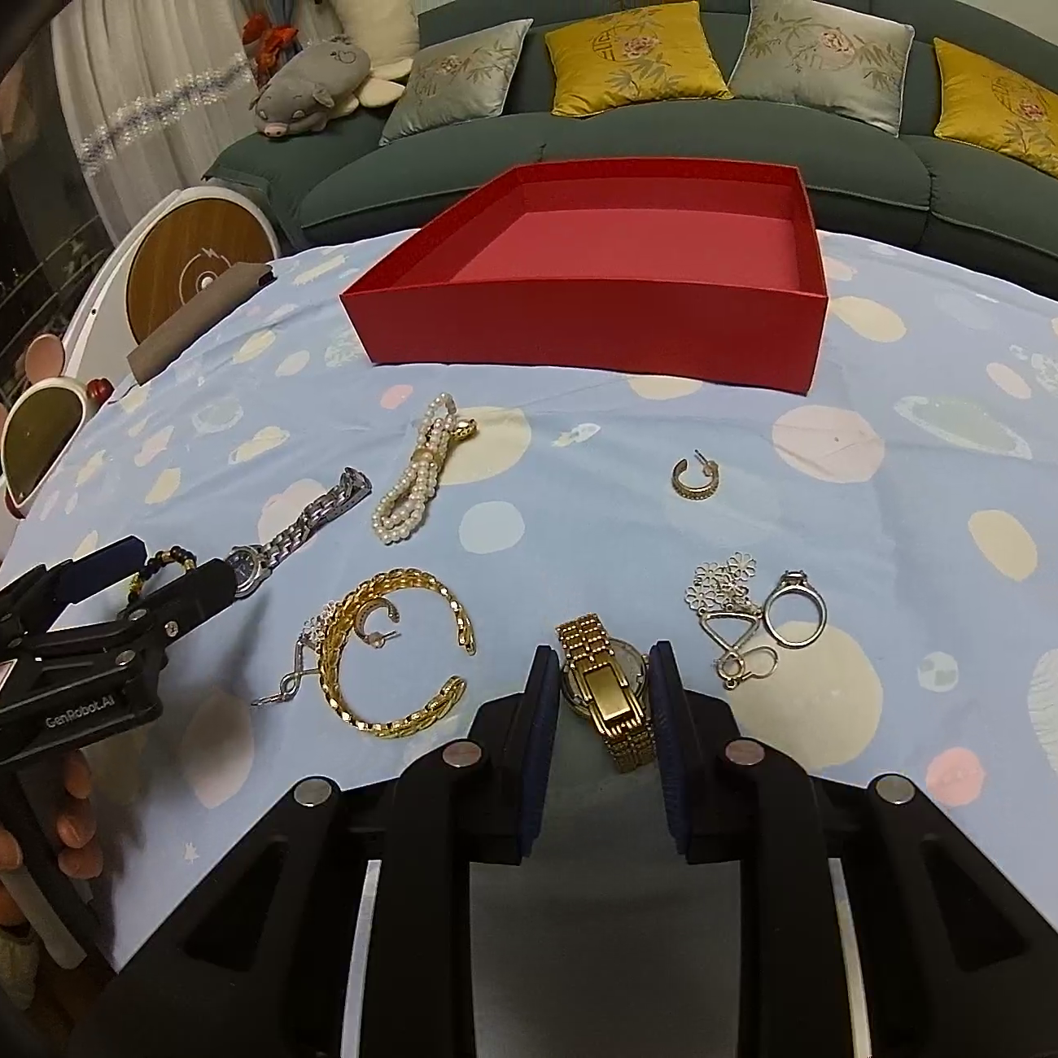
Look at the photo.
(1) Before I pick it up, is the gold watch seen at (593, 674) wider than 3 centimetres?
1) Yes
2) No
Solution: 2)
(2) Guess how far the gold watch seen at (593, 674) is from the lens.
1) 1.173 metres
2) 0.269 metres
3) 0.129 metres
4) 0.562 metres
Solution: 3)
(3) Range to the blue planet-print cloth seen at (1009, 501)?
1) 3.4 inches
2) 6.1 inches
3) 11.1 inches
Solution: 2)
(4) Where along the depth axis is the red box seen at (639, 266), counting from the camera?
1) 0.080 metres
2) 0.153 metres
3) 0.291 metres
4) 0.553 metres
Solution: 3)
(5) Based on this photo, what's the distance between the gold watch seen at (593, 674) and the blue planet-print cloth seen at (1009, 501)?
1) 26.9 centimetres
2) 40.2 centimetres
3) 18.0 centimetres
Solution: 3)
